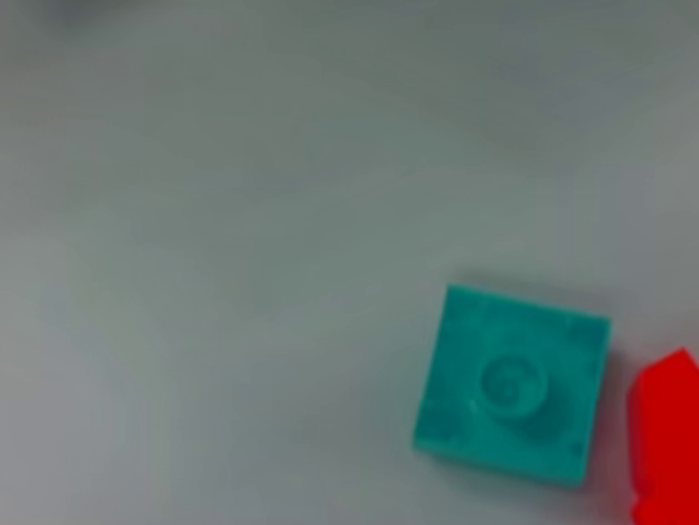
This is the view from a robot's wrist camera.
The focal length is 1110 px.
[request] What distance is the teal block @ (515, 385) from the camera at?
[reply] 21.9 centimetres
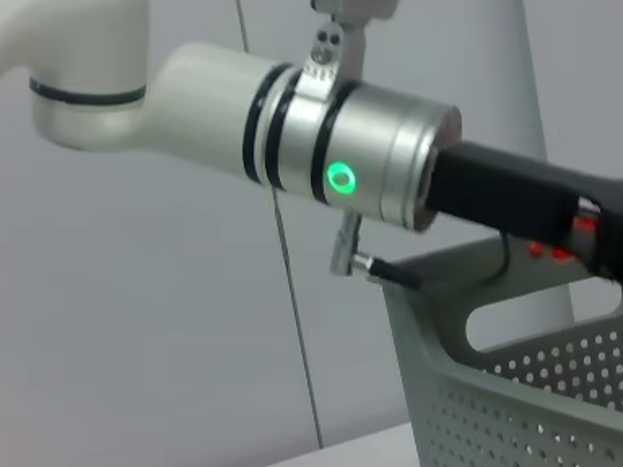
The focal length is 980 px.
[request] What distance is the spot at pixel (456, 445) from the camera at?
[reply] 47.1 centimetres
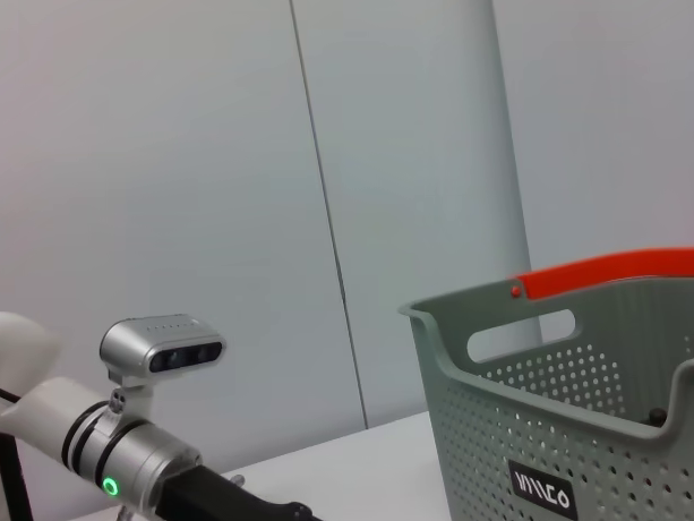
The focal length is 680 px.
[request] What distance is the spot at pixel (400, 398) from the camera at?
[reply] 89.6 centimetres
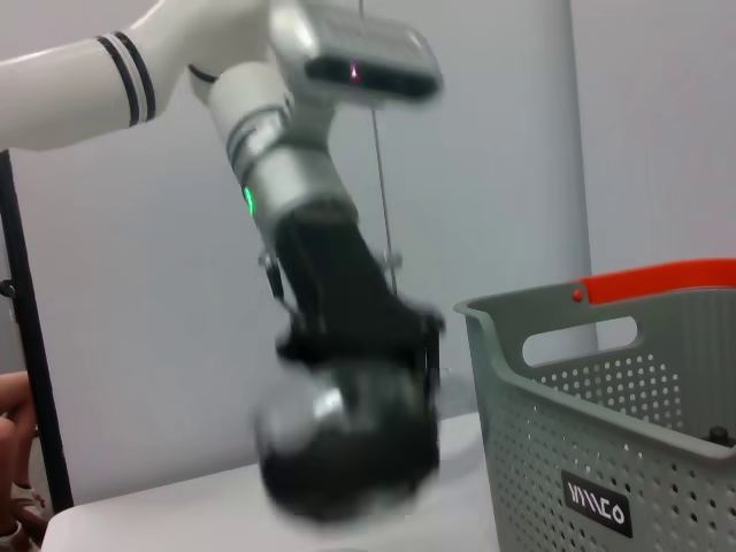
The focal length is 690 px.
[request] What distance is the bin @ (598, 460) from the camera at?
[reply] 36.6 centimetres
